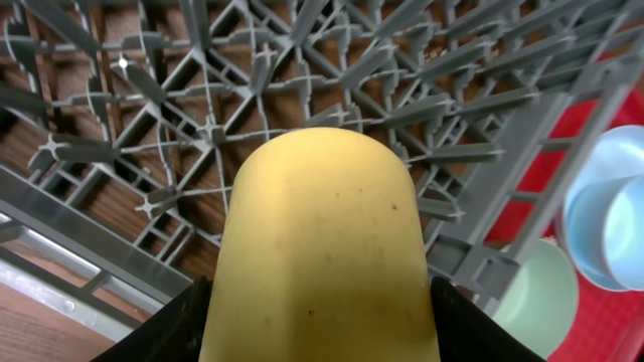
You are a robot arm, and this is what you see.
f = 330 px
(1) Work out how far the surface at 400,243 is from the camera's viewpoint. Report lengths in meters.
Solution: 0.085 m
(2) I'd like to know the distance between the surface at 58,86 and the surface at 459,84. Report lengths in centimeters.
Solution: 32.2 cm
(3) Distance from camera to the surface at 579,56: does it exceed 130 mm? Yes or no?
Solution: yes
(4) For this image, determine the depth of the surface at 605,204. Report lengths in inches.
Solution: 12.5 in
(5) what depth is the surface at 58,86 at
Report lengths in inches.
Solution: 9.0 in
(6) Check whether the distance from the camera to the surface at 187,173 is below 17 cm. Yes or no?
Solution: no
